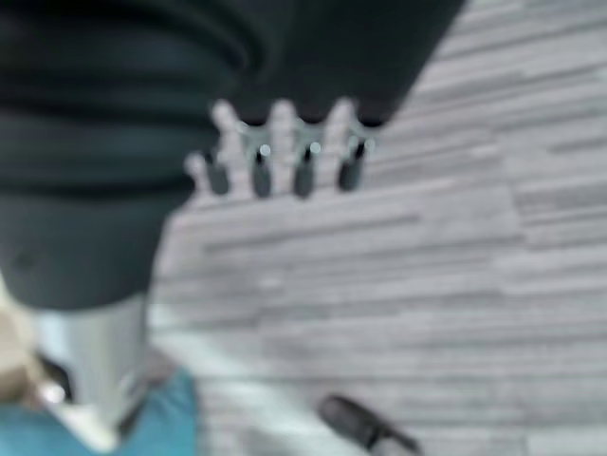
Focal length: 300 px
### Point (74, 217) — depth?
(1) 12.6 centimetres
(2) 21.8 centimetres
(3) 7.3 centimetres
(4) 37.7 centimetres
3

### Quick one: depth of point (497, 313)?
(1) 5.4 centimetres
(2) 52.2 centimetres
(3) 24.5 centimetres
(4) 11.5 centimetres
2

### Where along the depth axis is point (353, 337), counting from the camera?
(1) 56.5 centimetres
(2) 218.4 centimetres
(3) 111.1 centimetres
1

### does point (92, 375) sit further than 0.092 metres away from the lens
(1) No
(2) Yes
2

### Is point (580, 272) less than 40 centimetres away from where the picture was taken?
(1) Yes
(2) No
2

